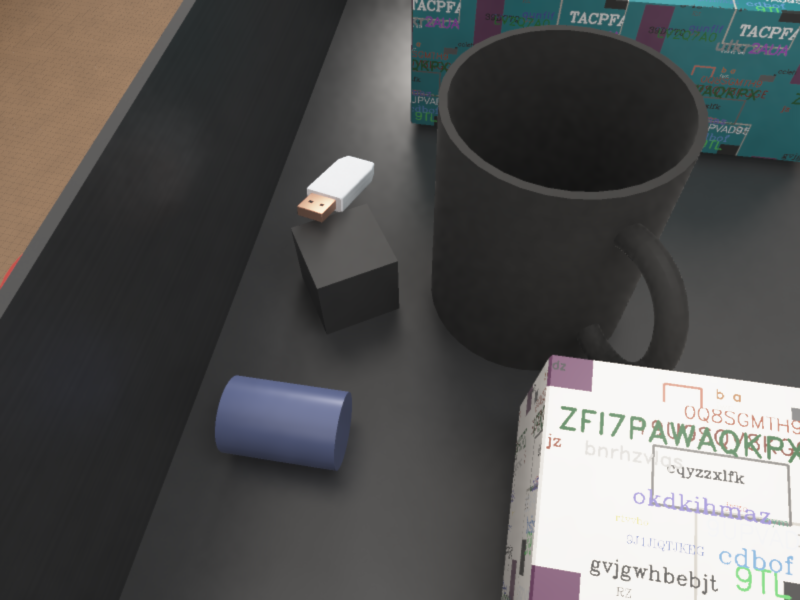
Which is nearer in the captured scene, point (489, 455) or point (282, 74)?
point (489, 455)

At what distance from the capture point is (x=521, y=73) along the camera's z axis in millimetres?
247

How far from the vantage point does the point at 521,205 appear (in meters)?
0.195

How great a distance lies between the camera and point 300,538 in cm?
23.4

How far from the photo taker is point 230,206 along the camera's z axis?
277 millimetres

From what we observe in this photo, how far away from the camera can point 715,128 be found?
0.324m

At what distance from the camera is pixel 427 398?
0.869 feet

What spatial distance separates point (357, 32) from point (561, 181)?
19.3 centimetres

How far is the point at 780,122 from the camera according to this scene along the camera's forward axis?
12.44 inches

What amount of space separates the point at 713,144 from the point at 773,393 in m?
0.202

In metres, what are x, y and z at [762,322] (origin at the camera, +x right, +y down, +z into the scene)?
(0.158, 0.010, 0.283)

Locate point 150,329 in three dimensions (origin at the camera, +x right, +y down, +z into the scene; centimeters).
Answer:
(-8.5, 1.0, 22.1)

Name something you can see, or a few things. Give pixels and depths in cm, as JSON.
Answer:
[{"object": "mug", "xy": [550, 244], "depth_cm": 20.5}]

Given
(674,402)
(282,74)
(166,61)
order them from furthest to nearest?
(282,74), (166,61), (674,402)

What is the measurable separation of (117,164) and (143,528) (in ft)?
0.429

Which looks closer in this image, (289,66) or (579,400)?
(579,400)

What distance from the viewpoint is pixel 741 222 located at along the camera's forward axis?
12.41 inches

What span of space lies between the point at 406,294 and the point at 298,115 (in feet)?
0.427
